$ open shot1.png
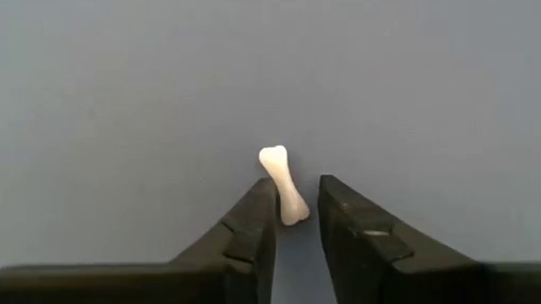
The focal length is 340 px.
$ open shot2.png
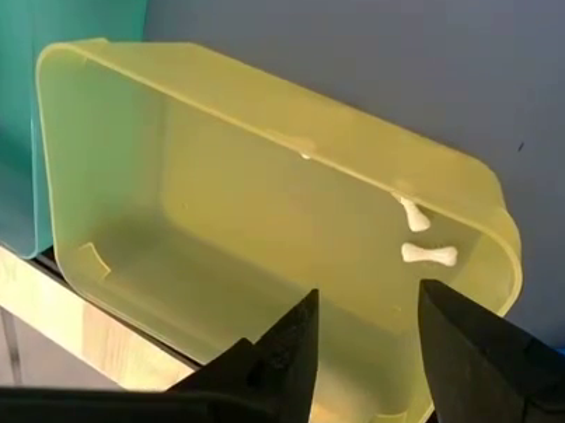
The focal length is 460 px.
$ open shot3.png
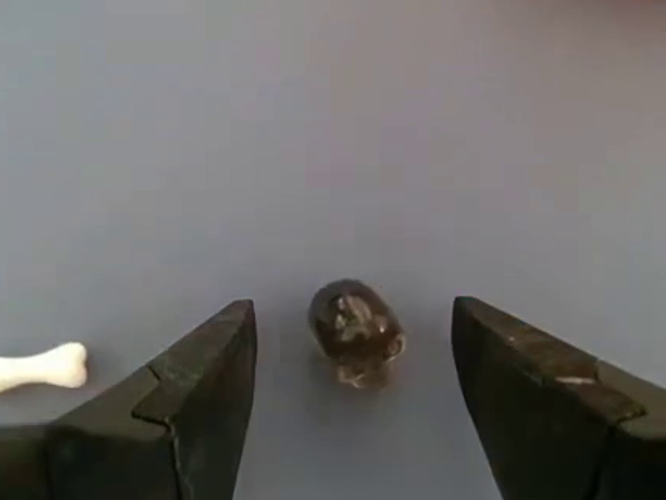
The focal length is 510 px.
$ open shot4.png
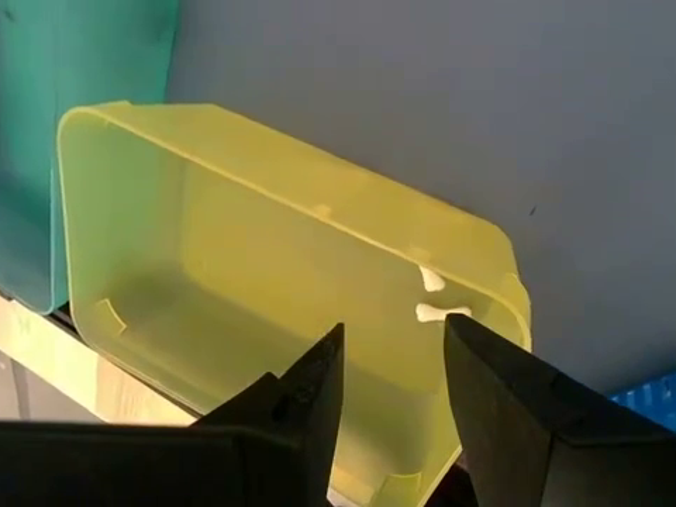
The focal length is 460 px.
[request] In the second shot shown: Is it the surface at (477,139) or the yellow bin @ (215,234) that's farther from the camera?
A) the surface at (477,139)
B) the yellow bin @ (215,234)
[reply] B
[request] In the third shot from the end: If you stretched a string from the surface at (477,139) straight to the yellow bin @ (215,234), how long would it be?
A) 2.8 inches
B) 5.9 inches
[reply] B
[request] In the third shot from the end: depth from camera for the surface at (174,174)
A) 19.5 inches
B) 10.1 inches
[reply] B
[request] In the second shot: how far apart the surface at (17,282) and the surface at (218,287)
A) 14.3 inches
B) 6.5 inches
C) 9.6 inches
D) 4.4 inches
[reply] C
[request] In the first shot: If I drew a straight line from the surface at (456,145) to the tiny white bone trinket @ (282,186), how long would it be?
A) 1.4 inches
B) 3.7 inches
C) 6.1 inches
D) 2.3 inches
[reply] D
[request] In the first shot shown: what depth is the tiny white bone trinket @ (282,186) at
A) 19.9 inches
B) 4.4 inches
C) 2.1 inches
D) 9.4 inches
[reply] B
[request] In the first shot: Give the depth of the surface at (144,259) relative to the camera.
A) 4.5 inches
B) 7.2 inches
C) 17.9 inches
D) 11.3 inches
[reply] A
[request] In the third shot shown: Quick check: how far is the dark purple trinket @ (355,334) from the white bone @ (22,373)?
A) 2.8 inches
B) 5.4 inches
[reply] A
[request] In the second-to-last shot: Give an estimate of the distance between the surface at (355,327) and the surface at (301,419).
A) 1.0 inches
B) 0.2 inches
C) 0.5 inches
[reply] A
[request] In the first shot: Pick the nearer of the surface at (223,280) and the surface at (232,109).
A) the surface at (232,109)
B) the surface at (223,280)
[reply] B
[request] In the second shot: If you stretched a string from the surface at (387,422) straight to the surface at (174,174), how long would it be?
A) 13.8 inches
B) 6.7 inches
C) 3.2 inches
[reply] B
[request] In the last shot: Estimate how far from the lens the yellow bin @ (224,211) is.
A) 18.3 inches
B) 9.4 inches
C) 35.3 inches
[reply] B
